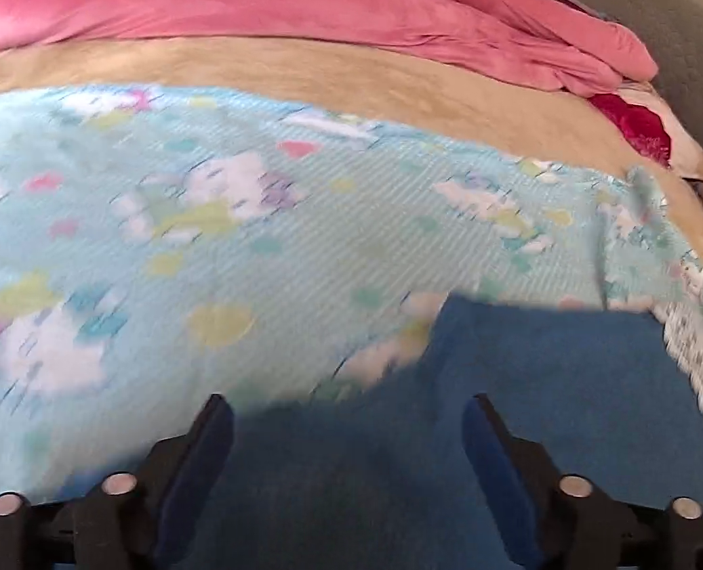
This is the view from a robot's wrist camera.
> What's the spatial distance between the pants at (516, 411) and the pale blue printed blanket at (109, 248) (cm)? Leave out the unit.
25
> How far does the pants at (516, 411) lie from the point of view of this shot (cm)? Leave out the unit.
20
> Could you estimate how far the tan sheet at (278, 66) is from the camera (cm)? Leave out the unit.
47
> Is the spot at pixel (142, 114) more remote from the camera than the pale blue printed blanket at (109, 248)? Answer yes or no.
Yes
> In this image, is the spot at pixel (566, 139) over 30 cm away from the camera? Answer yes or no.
Yes
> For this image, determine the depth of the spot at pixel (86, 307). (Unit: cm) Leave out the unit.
20
